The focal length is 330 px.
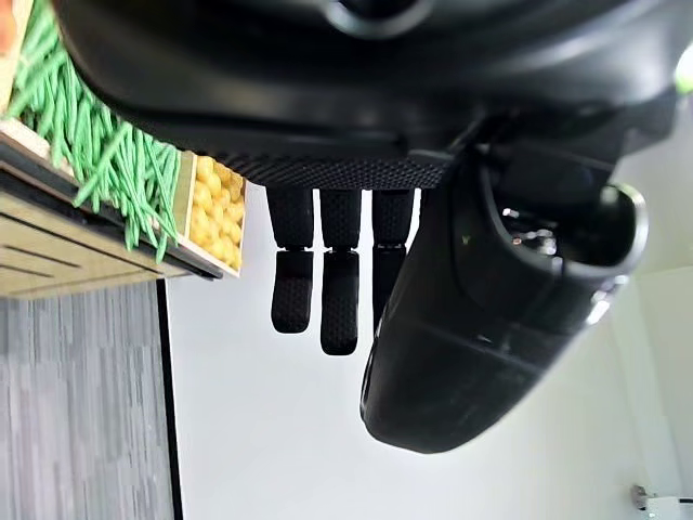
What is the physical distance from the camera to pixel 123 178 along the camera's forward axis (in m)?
0.404

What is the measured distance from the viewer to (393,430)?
0.082 m

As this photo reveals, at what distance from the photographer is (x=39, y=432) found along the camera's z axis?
0.915 meters

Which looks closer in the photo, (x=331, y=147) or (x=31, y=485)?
(x=331, y=147)

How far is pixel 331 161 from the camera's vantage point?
69mm

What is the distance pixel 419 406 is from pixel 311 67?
0.213 ft

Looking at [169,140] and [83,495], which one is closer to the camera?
[169,140]

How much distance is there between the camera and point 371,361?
0.276ft

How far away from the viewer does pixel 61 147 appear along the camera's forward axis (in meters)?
0.313

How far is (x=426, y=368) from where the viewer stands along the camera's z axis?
6.6cm

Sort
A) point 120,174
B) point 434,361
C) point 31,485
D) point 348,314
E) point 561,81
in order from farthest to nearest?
point 31,485
point 120,174
point 348,314
point 434,361
point 561,81

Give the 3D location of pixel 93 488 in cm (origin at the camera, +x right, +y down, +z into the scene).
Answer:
(-90.7, 70.7, 108.5)

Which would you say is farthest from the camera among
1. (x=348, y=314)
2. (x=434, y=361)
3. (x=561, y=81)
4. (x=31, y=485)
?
(x=31, y=485)

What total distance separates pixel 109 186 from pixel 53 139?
0.077 metres

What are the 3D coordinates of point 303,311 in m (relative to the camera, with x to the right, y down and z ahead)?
(-0.027, 0.016, 0.146)

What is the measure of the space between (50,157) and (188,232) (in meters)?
0.335

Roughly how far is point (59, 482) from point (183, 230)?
954 mm

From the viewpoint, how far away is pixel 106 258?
2.187 ft

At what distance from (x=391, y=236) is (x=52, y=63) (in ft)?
1.251

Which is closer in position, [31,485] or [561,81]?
[561,81]

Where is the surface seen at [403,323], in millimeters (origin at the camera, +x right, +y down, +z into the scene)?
(8, 10, 67)

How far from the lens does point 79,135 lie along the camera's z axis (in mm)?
337

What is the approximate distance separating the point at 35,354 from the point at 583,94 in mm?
1357
